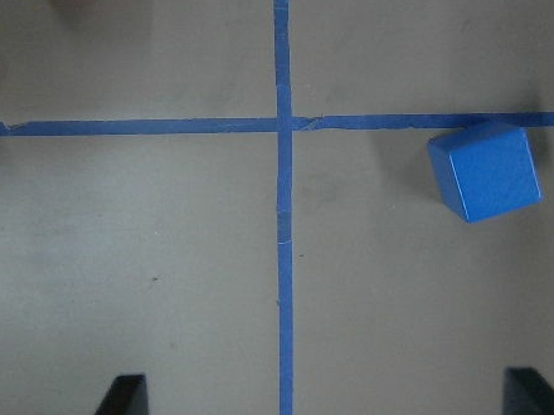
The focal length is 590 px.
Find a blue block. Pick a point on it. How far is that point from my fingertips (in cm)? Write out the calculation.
Where the fingertips would meet: pixel (321, 384), depth ≈ 16.0 cm
Blue block: pixel (484, 167), depth ≈ 35.6 cm
Forward = object depth − fingertip depth = 35.6 − 16.0 = 19.6 cm
Right of the fingertips ≈ 11.3 cm
Down from the fingertips ≈ -6.1 cm
Distance = √(forward² + right² + down²) = √(19.6² + 11.3² + (-6.1)²) = 23.4 cm
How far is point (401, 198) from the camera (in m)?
0.41
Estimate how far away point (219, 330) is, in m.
0.42
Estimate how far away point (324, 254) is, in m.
0.42
